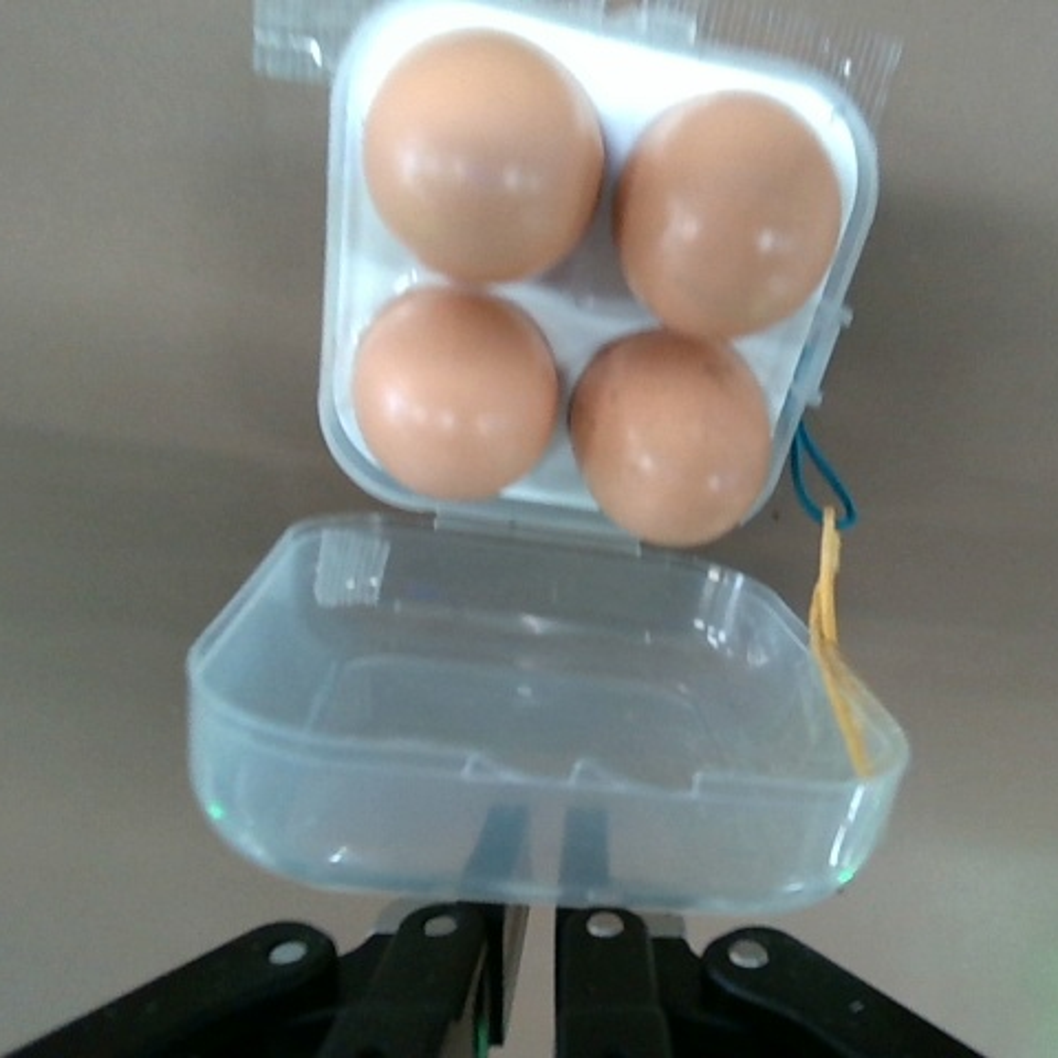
What's the egg at pixel (728, 208)'s width? -> 0.043 metres.
Need depth of the egg at pixel (728, 208) from the camera. -> 0.154 metres.
